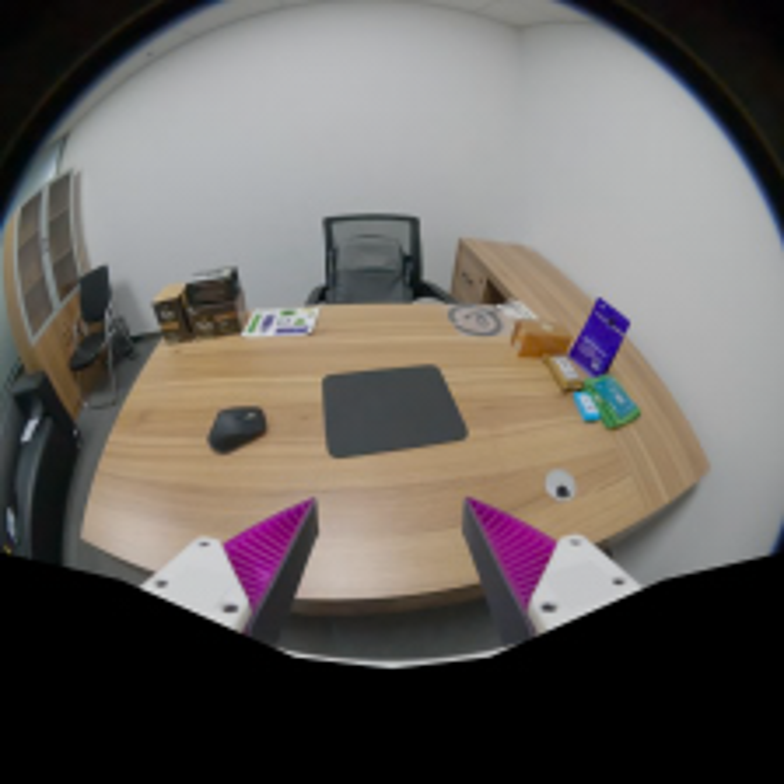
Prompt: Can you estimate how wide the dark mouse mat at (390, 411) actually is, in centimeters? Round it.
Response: about 25 centimeters

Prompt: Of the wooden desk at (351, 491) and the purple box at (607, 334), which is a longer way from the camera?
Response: the purple box

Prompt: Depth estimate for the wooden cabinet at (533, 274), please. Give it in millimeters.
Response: about 1203 millimeters

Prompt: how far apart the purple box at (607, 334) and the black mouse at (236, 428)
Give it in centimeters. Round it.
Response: about 87 centimeters

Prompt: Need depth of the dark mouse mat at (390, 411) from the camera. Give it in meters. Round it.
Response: about 0.58 meters

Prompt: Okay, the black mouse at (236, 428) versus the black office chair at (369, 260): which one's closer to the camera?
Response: the black mouse

